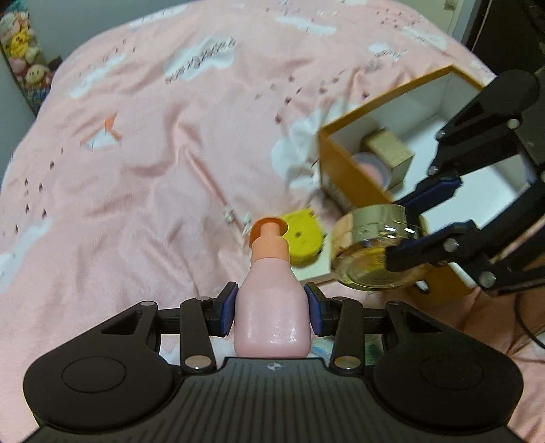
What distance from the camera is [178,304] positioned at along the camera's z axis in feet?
0.647

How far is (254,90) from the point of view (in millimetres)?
384

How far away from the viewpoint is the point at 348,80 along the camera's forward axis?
360mm

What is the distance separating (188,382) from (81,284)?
0.585 ft

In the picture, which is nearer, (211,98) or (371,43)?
(211,98)

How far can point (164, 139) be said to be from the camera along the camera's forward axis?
0.308 metres

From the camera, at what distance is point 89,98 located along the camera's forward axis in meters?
0.381

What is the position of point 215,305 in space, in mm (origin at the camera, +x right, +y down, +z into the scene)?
(-27, 36, 109)

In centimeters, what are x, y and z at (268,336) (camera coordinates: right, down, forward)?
(-0.2, 5.1, 11.0)

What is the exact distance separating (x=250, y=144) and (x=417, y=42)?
2.783 ft

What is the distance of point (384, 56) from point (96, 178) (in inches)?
28.51

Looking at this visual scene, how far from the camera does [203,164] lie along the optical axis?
0.300 meters

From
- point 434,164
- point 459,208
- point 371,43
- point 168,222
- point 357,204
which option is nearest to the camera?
point 434,164

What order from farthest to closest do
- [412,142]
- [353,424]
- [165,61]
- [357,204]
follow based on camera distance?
[165,61] > [412,142] > [357,204] > [353,424]

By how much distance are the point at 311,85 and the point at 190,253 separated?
1.065 ft

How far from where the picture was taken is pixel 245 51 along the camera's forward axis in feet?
1.438

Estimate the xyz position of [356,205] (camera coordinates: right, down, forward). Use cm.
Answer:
(9.1, -2.3, 26.9)

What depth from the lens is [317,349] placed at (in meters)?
0.220

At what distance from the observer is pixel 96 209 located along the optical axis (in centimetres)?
22.7

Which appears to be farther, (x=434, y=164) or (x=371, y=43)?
(x=371, y=43)

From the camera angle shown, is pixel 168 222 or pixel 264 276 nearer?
pixel 264 276

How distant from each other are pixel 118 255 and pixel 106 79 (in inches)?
18.43

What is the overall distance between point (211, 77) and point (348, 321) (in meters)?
0.501
